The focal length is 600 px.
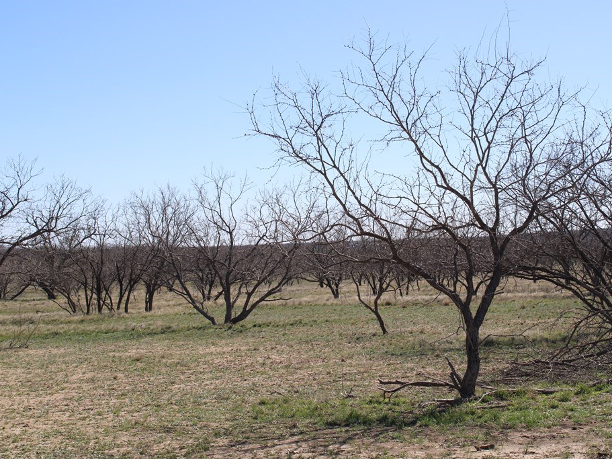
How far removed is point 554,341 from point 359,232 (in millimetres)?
8271

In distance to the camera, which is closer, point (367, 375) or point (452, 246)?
point (452, 246)

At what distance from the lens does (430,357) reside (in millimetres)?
12678

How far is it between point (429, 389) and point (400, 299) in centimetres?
2037

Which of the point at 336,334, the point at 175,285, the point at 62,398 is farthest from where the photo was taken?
the point at 175,285

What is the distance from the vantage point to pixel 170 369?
12.9 m

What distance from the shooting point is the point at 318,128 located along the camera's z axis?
691cm

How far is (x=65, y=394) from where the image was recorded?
10.5 metres

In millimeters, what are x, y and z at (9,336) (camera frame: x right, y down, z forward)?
(-9962, 3586, 20383)

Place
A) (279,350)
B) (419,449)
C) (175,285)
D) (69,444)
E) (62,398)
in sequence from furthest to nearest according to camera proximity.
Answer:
1. (175,285)
2. (279,350)
3. (62,398)
4. (69,444)
5. (419,449)

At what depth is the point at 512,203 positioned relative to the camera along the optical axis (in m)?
7.39

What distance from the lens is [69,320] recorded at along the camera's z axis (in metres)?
26.3

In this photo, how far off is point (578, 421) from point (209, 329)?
1700 centimetres

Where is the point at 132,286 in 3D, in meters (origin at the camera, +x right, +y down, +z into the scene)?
(-9.90, 3.25, 34.45)

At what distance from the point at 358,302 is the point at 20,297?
31.8 m

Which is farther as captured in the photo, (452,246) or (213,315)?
(213,315)

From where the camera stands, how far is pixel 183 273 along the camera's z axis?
3299 cm

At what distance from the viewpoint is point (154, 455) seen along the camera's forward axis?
634 centimetres

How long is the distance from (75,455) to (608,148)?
7.52 m

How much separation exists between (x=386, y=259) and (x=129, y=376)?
764 centimetres

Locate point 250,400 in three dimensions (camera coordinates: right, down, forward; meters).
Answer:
(-0.85, 2.61, 9.18)

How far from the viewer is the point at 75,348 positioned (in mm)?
17564

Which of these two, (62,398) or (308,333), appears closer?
(62,398)
